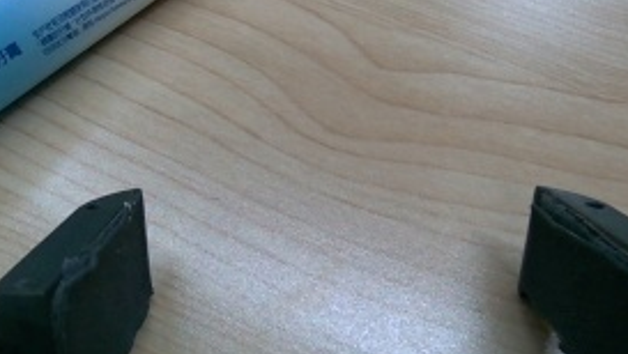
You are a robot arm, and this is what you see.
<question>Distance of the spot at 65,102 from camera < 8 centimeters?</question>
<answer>No</answer>
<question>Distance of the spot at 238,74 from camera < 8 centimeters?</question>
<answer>No</answer>
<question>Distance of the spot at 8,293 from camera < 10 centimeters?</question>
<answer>Yes</answer>
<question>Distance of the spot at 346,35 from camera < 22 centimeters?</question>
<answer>Yes</answer>
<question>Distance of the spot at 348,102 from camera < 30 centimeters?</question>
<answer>Yes</answer>
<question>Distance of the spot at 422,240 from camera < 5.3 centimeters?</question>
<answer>No</answer>
